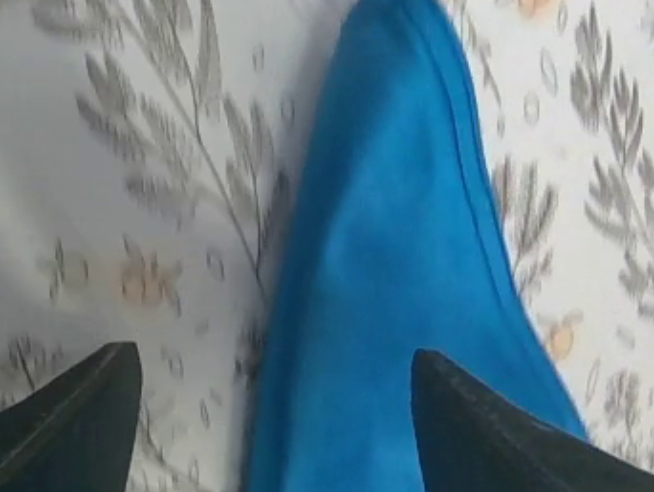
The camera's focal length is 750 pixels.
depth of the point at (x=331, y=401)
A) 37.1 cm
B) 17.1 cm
B
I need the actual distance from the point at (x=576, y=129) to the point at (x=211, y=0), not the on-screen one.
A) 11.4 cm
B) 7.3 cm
A
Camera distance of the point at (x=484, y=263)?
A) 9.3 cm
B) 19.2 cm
B
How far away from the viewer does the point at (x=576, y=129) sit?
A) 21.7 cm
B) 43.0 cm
A
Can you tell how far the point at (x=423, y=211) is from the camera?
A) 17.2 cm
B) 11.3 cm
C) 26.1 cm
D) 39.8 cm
A
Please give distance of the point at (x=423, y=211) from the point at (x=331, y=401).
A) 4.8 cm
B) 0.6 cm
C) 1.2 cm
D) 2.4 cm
A
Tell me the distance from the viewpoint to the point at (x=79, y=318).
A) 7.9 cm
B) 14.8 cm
B
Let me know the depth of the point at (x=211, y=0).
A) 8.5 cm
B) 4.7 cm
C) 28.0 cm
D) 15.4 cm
D
